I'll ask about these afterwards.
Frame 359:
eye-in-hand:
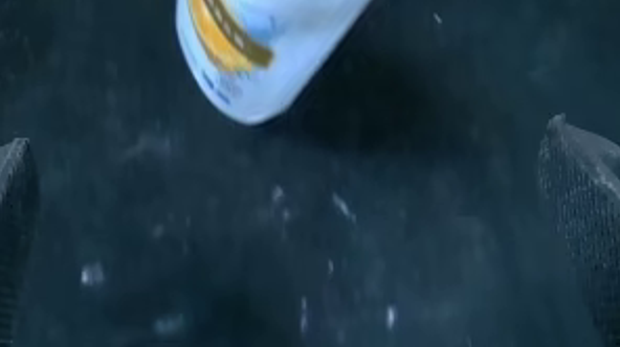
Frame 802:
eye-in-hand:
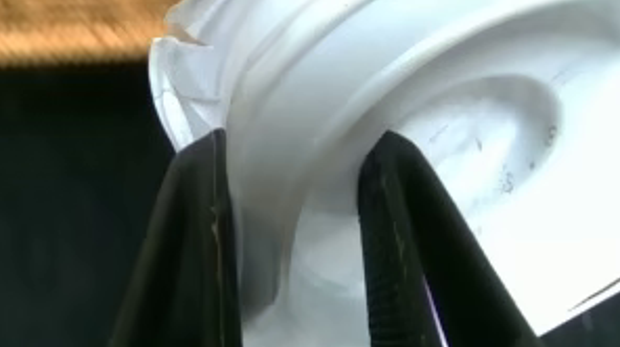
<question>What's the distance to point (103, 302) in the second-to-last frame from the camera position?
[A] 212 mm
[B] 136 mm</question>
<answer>[A] 212 mm</answer>
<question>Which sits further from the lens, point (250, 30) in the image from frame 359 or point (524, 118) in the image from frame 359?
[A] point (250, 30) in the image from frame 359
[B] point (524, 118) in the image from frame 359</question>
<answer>[B] point (524, 118) in the image from frame 359</answer>
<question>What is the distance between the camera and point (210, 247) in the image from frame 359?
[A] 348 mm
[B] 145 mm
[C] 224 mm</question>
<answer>[C] 224 mm</answer>
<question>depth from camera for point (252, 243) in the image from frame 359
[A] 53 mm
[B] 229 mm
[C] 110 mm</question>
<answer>[B] 229 mm</answer>
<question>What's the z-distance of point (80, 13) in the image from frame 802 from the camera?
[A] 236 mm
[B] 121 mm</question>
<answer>[A] 236 mm</answer>
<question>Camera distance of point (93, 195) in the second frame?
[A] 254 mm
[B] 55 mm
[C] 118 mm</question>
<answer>[A] 254 mm</answer>
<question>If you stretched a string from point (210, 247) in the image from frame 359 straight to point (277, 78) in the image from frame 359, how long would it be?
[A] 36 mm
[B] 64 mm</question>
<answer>[B] 64 mm</answer>
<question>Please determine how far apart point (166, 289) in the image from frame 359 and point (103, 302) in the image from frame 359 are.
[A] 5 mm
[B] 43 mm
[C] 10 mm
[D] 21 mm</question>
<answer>[D] 21 mm</answer>
